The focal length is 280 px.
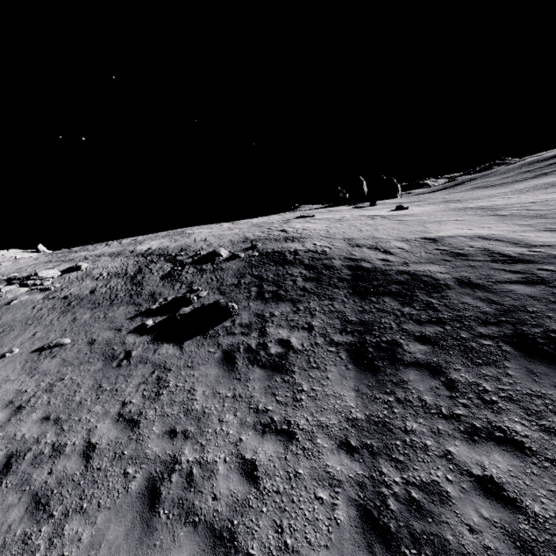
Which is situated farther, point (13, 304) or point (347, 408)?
point (13, 304)

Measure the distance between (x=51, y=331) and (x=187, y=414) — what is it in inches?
381

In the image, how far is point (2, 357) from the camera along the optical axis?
11.2 metres

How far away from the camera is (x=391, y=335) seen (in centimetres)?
869

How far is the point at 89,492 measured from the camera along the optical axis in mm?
5754

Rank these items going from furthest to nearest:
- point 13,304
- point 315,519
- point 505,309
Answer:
point 13,304 > point 505,309 > point 315,519

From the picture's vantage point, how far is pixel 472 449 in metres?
5.04

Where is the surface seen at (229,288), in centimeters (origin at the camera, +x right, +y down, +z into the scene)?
(-253, 58, 1455)

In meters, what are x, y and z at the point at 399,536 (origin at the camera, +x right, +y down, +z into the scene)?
(1.80, 3.83, 4.16)

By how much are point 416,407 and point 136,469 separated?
245 inches

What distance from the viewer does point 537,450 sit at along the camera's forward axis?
4790mm

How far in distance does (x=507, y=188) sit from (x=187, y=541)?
206ft

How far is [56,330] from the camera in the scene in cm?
1281

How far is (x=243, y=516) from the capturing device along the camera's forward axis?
4798 millimetres

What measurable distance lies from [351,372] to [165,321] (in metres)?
8.39

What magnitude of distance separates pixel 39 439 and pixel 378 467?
8.30 meters

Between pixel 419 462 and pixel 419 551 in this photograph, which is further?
pixel 419 462

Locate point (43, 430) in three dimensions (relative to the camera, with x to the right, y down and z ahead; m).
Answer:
(-6.32, 4.10, 7.55)

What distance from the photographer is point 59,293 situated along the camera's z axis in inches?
665

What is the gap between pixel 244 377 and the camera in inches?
323

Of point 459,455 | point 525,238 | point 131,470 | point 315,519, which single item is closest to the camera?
point 315,519

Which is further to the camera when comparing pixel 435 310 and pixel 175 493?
pixel 435 310

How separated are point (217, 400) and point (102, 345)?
260 inches
